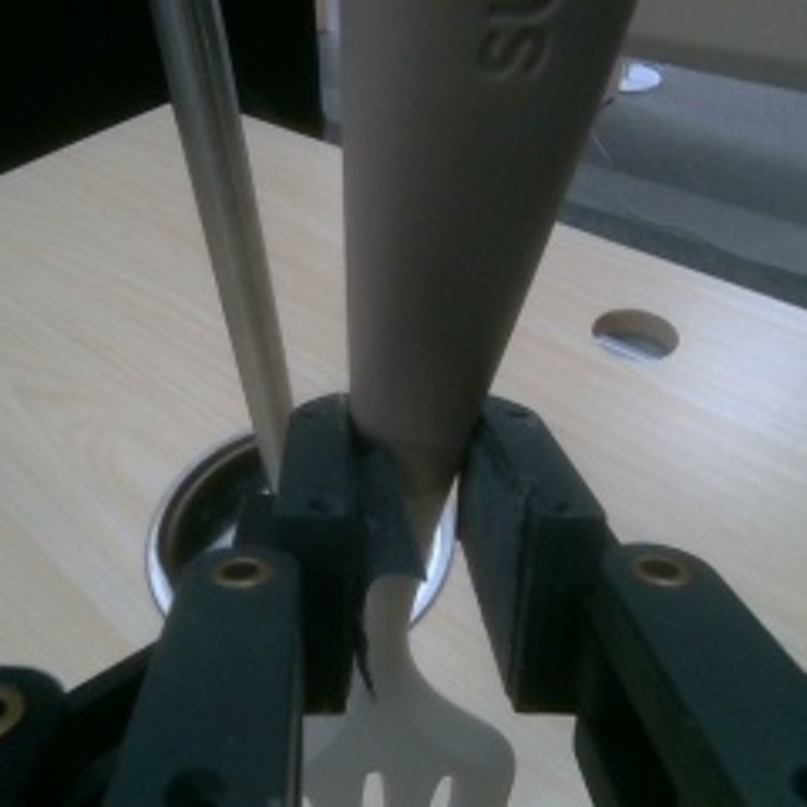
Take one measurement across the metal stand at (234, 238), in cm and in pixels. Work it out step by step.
Physical span ≈ 1.8 cm
Endpoints: (205, 245), (261, 232)
Span in pixels = √((261 − 205)² + (245 − 232)²) = 57 px
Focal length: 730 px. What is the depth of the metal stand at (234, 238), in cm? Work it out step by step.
Distance from the camera = focal length × physical span ÷ span in pixels = 730 × 1.8 ÷ 57 = 23.1 cm
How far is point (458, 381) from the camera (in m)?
0.085
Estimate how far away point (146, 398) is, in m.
0.427
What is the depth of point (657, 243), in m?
1.579
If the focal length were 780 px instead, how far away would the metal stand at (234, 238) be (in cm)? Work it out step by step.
Distance from the camera = focal length × physical span ÷ span in pixels = 780 × 1.8 ÷ 57 = 24.6 cm
